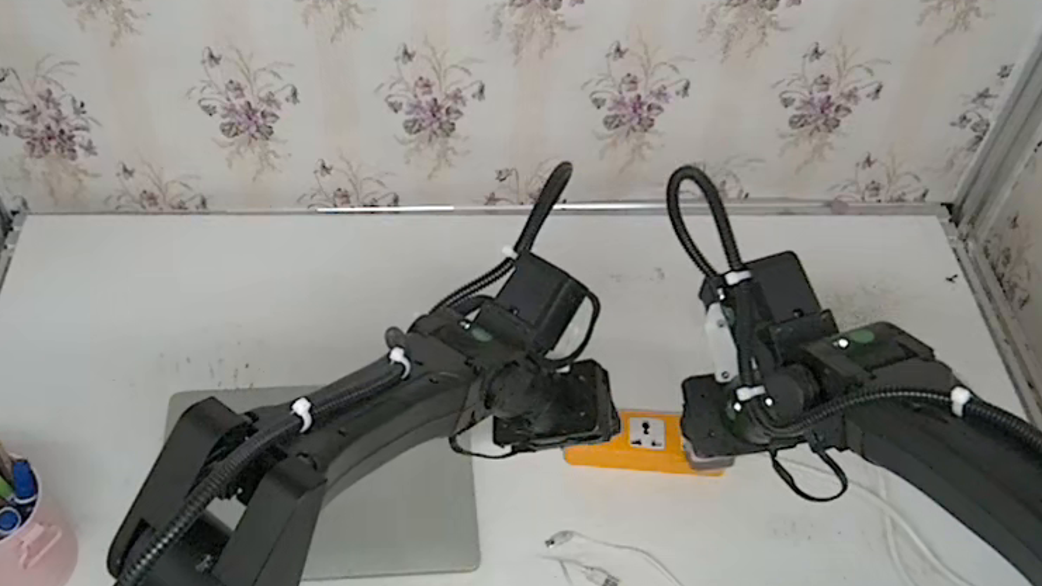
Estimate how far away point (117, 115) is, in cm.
114.7
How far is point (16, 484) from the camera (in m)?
0.869
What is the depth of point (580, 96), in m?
1.158
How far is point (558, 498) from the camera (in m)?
0.985
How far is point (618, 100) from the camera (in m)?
1.166
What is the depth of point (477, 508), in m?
0.972
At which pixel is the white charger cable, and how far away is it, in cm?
(616, 582), 92.3 cm
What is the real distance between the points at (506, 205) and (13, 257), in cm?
58.0
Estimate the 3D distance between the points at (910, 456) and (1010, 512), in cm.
7.0
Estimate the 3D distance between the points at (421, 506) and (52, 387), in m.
0.404
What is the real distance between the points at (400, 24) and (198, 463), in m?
0.653
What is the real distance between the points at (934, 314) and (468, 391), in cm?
68.2
